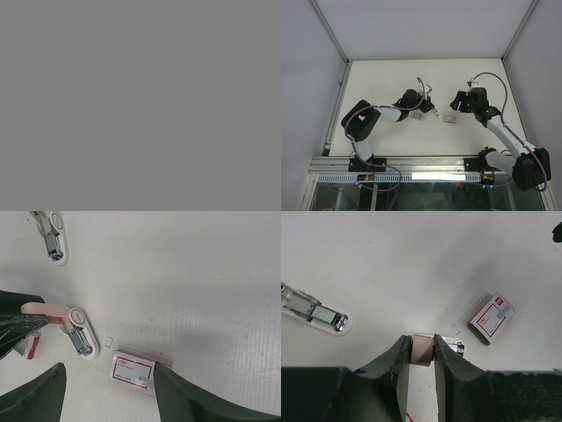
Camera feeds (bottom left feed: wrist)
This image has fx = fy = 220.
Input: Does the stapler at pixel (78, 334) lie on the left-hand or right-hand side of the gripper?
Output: Left.
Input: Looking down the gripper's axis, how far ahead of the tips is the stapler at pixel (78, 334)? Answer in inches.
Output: 3.9 in ahead.
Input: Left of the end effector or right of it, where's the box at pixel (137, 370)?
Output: right
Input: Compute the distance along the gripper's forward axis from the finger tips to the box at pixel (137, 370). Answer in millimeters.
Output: 53 mm from the fingertips.
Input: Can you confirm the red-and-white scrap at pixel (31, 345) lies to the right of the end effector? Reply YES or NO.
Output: NO.
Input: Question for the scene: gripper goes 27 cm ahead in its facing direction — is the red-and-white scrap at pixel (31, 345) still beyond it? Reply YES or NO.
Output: NO.
